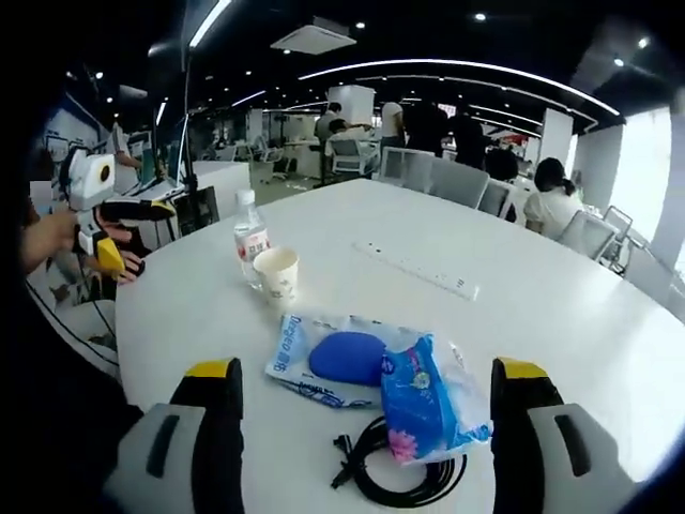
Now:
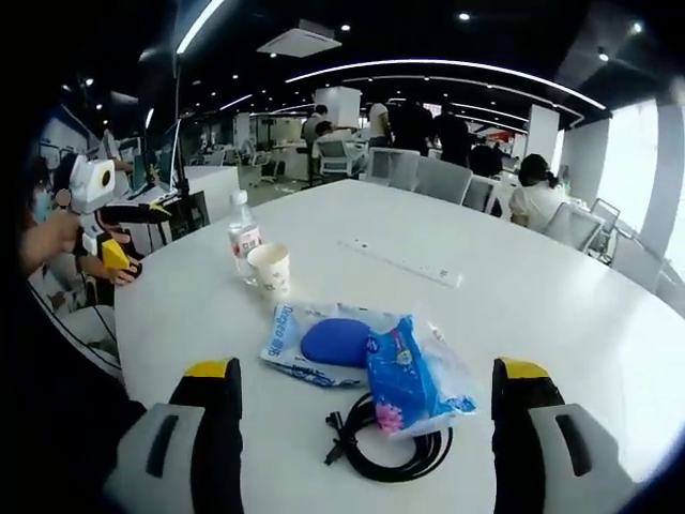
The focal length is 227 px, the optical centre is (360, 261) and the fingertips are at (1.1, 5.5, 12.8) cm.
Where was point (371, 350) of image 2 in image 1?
[386, 371]
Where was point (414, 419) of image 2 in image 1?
[430, 448]
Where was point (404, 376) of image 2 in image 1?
[420, 401]
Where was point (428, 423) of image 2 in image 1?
[444, 453]
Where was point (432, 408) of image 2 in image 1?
[452, 439]
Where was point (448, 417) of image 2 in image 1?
[466, 446]
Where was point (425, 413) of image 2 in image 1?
[442, 444]
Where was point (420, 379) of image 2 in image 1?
[438, 405]
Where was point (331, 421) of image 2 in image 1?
[339, 444]
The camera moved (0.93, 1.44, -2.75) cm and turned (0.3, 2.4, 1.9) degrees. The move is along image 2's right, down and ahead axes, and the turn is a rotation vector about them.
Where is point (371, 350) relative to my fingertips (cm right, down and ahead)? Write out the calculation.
Same point in image 1: (386, 371)
Lens distortion: too large to triangulate
Depth ≈ 25.0 cm
Right of the camera ≈ 1.4 cm
Down from the camera ≈ 10.5 cm
Offset = (right, down, depth) − fingertips = (1.4, 10.5, 25.0) − (1.1, 5.5, 12.8) = (0.3, 5.0, 12.2) cm
Between the fingers? no
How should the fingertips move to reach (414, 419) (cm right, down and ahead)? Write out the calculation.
Same point in image 1: (430, 448)
Lens distortion: too large to triangulate
Depth ≈ 16.5 cm
Right of the camera ≈ 5.0 cm
Down from the camera ≈ 14.4 cm
Offset = (right, down, depth) − fingertips = (5.0, 14.4, 16.5) − (1.1, 5.5, 12.8) = (3.9, 8.9, 3.7) cm
Between the fingers? no
